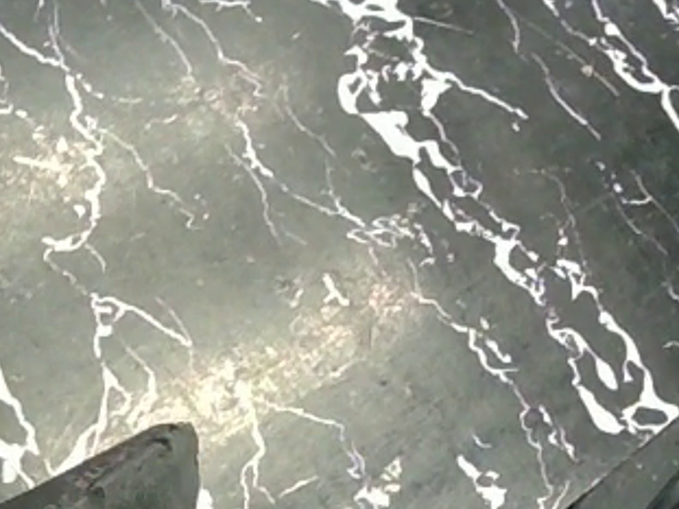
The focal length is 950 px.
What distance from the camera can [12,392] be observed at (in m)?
0.37

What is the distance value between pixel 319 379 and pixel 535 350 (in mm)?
97

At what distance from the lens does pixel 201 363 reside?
38.2 cm

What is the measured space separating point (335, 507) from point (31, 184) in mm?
175

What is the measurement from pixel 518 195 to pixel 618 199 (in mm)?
53

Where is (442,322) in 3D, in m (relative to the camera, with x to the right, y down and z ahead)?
(0.045, 0.030, 0.407)

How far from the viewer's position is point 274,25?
1.475 ft

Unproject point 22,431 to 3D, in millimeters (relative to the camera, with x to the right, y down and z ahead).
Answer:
(-113, 65, 360)

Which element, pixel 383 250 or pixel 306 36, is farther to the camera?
pixel 306 36

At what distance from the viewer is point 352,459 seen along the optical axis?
37.7 cm

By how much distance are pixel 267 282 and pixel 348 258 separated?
0.119 feet

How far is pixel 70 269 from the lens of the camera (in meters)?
0.39

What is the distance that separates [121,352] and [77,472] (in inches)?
10.15

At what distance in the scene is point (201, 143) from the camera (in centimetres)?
41.9

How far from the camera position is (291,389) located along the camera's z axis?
38.4 centimetres

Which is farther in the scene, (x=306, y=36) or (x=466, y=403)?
(x=306, y=36)

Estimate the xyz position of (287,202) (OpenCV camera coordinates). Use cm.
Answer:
(-2.0, -2.2, 41.5)

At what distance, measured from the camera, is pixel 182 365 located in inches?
14.95

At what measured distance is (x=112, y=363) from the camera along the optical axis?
376 millimetres

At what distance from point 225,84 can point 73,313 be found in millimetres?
122
